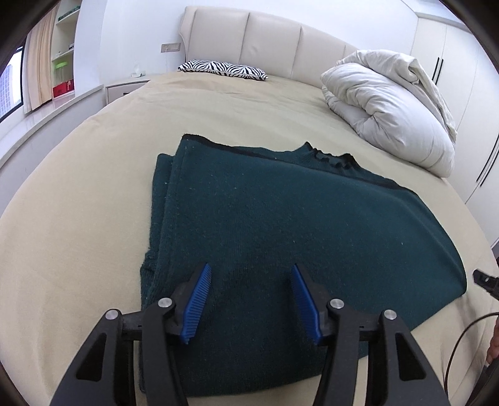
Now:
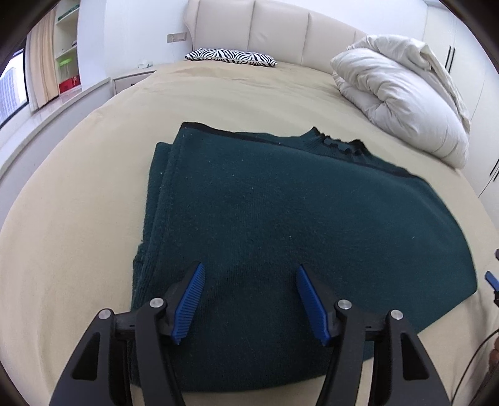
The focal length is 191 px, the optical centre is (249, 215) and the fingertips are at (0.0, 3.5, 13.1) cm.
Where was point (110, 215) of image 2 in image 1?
[114, 222]
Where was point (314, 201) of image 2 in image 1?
[309, 212]
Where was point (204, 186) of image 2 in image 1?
[207, 198]
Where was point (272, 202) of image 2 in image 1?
[273, 210]
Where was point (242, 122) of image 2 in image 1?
[239, 136]
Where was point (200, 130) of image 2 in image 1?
[201, 143]
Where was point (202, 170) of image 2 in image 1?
[205, 182]
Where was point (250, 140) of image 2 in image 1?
[248, 155]
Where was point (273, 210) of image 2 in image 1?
[276, 217]
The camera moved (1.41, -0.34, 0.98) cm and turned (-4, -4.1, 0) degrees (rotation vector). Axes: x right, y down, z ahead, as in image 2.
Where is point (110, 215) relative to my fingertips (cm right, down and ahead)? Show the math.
Same point in image 1: (114, 222)
Lens distortion: too large to triangulate
Depth by eye: about 13.9 cm
Right of the camera: about -12.6 cm
Down from the camera: about 0.0 cm
From the fingertips = (right, down, depth) - fingertips = (-12.6, 0.0, 13.9) - (0.0, 3.5, 13.1) = (-12.6, -3.5, 0.8) cm
If I closed now, would that point be between the fingertips? no
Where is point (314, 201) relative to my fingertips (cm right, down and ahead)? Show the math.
Same point in image 1: (309, 212)
Lens distortion: small
Without the rotation = (309, 212) rotated by (4, 4.1, 0) degrees = (325, 198)
Parallax in x = 325 - 314 = 11 px
Pixels from centre = 325 - 249 = 76 px
Depth = (focal length * move right - pixels from centre * move ahead) / parallax = (191 * 1.41 - 76 * 0.98) / 11 = (269.31 - 74.48) / 11 = 194.83 / 11 = 17.7 cm
Right of the camera: about 6.2 cm
Down from the camera: about -1.4 cm
From the fingertips = (right, down, depth) - fingertips = (6.2, -1.4, 17.7) - (0.0, 3.5, 13.1) = (6.2, -4.9, 4.6) cm
If I closed now, would that point be between the fingertips? no
